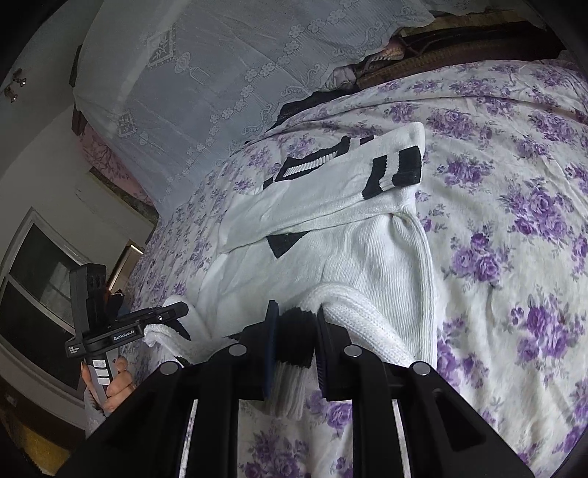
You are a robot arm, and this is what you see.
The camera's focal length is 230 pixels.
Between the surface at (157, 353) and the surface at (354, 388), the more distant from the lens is the surface at (157, 353).
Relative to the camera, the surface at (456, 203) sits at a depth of 16.1 cm.
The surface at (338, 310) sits 11.8 cm from the camera.
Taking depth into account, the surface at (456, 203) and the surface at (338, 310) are 14.7 cm apart.
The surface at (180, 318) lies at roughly 27.5 cm from the camera.
